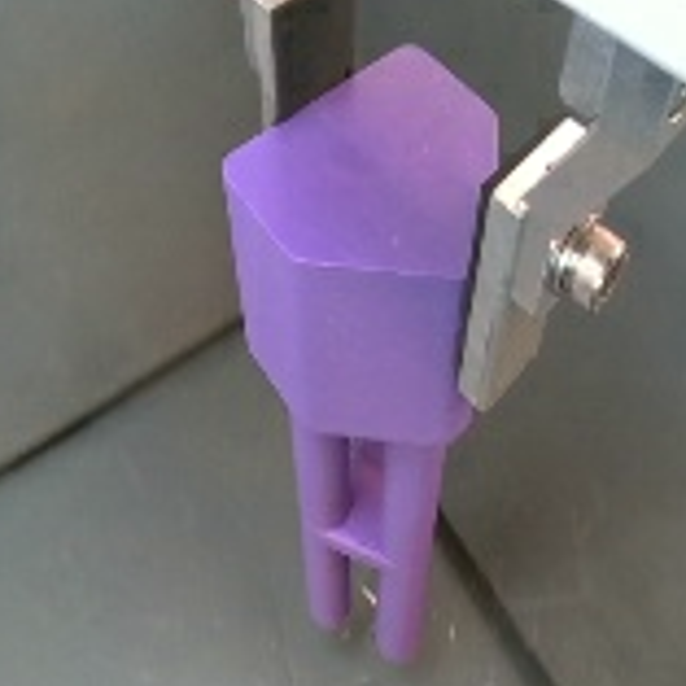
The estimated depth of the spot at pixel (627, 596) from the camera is 245 millimeters.
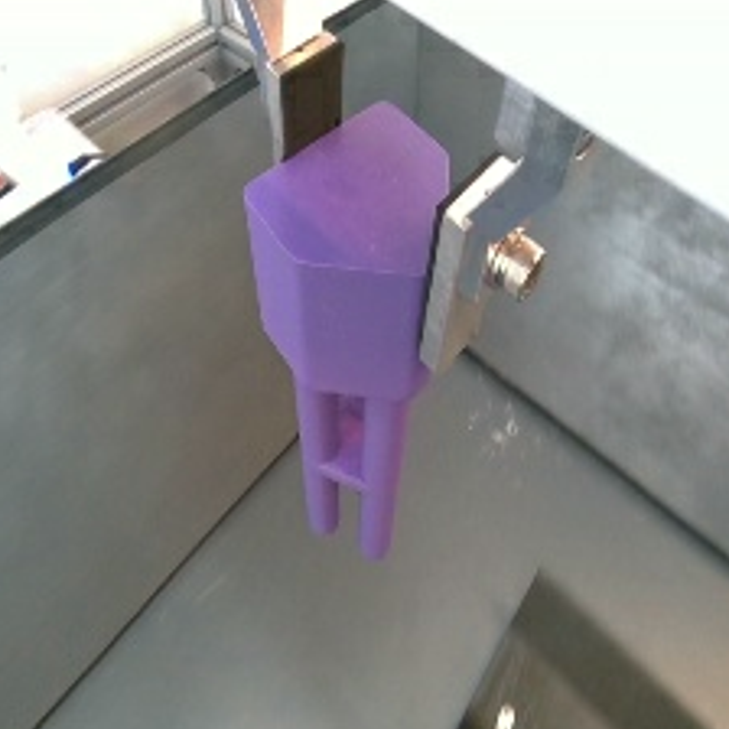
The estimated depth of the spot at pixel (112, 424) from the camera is 360 millimeters.
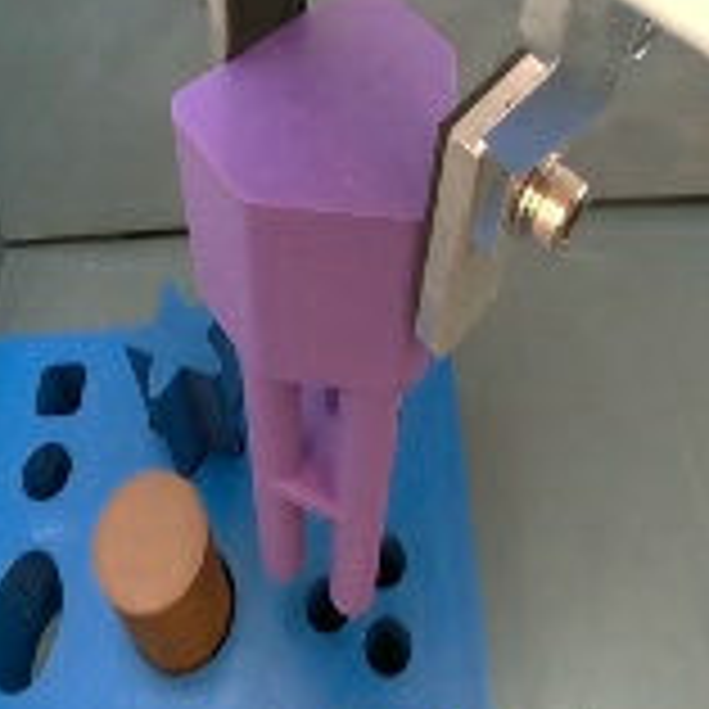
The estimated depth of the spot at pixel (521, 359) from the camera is 396 millimeters.
